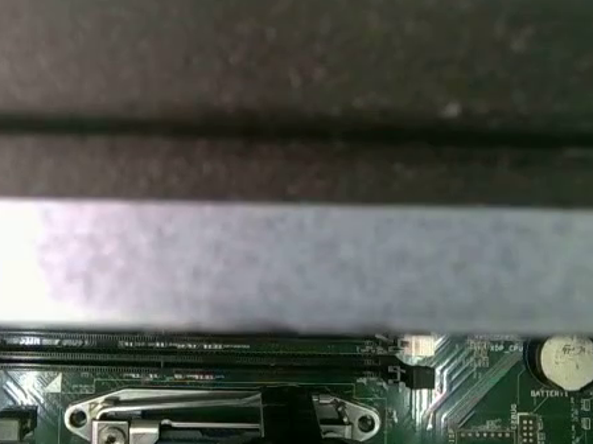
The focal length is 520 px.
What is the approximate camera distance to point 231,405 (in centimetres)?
17.0

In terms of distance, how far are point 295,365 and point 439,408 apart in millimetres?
51

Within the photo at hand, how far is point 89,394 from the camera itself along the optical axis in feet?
0.550

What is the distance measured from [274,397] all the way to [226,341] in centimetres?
2.9

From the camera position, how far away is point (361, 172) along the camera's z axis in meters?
0.028

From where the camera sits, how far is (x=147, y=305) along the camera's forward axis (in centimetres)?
2.6

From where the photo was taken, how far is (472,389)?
18.1 cm

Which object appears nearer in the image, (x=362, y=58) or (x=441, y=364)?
(x=362, y=58)

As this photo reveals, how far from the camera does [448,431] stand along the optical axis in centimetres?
18.0

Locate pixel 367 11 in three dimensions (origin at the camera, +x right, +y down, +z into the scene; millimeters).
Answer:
(4, -11, 26)

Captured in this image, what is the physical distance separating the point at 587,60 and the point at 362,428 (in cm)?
16.8

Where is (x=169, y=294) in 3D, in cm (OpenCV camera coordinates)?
(-0.6, 0.4, 2.6)

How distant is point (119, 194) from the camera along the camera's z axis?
0.026 m

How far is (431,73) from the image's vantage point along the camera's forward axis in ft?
0.088

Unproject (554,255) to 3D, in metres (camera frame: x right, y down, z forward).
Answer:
(0.013, 0.002, 0.028)

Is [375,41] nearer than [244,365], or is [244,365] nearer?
[375,41]

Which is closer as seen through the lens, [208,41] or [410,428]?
[208,41]

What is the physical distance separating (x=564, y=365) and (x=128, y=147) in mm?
187

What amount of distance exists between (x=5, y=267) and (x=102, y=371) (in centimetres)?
15.8

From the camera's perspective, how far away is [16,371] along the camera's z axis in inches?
6.51
